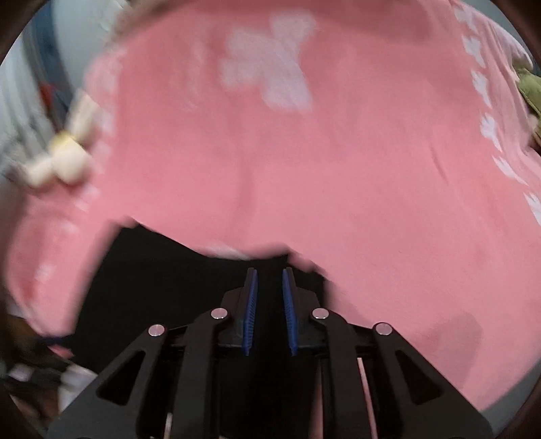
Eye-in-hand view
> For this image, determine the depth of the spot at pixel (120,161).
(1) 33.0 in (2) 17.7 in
2
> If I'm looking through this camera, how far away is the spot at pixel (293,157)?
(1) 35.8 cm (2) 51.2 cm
1
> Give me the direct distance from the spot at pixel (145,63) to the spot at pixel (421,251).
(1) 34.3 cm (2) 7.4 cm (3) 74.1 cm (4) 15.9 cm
3
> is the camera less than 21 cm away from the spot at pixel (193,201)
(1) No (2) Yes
1
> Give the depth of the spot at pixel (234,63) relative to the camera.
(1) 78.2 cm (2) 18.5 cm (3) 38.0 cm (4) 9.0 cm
3
